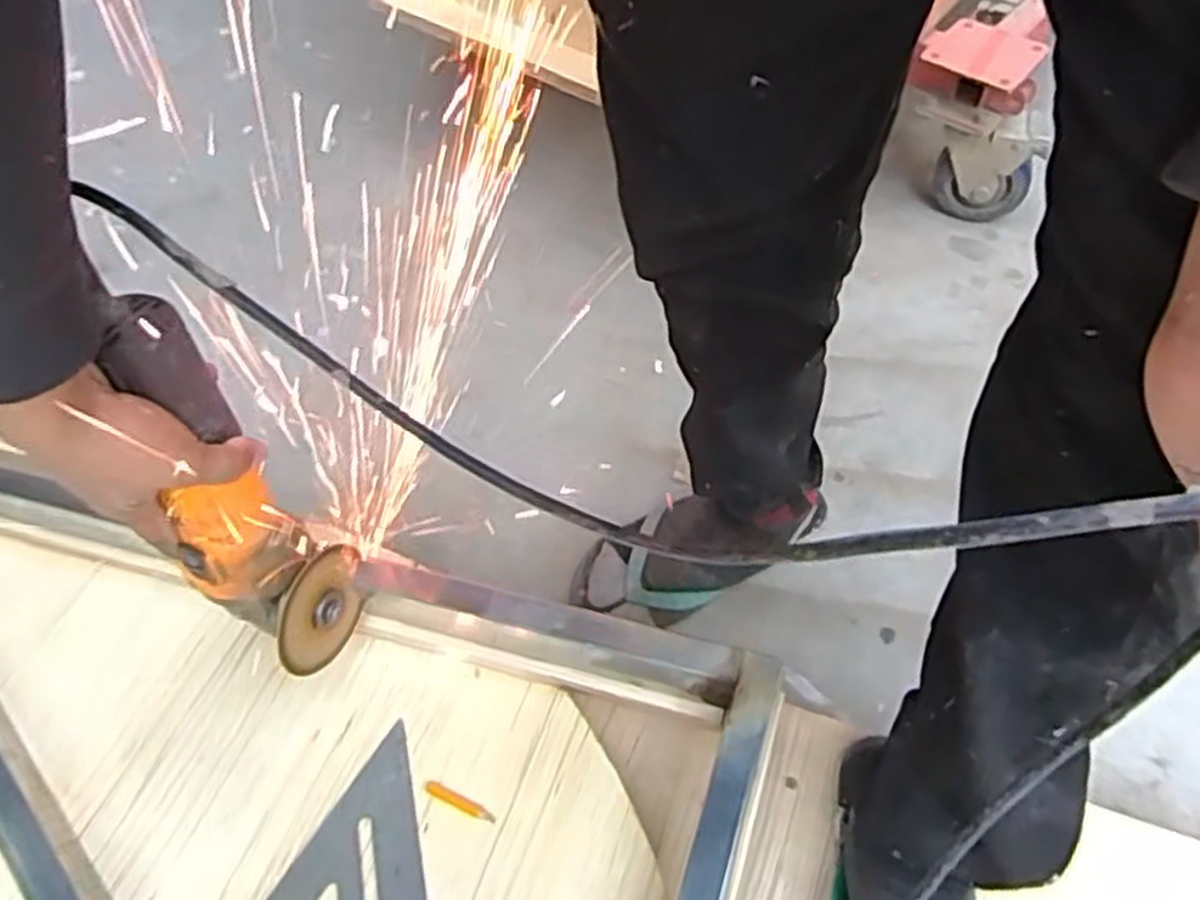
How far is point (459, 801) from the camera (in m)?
0.60
